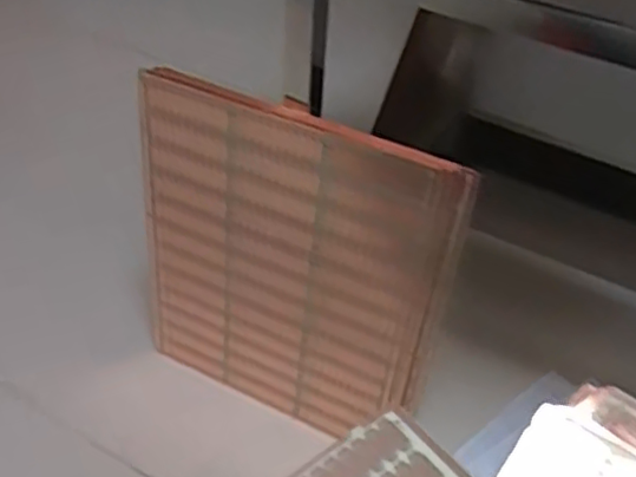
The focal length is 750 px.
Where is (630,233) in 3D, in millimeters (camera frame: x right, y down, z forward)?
(523, -9, 1272)

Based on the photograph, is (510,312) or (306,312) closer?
(306,312)

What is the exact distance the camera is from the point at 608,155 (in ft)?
4.46

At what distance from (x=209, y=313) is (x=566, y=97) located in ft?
2.46

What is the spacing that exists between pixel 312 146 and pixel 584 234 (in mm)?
707

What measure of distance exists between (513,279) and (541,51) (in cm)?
46.9

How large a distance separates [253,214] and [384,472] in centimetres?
45.6

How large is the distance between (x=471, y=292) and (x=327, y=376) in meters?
0.22

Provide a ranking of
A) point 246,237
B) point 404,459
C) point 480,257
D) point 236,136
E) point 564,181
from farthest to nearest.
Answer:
point 564,181
point 480,257
point 246,237
point 236,136
point 404,459

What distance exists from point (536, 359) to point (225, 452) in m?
0.46

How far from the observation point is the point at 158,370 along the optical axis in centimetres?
108.5

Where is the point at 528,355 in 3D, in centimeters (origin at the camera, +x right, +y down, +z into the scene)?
(28.9, 16.1, 104.0)

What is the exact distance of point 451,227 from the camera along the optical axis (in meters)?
0.73

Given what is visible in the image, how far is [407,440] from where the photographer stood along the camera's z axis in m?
0.45

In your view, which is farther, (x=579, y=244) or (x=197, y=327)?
(x=579, y=244)

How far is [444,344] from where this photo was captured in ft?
3.33

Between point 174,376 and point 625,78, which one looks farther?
point 625,78

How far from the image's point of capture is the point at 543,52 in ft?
4.16

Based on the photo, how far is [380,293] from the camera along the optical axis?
0.82m

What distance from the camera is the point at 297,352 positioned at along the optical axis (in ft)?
3.06

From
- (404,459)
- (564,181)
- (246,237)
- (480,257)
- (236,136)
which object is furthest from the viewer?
(564,181)

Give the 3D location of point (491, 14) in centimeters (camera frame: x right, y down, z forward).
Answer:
(27.7, -35.8, 120.8)

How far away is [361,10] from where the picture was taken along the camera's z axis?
803 mm
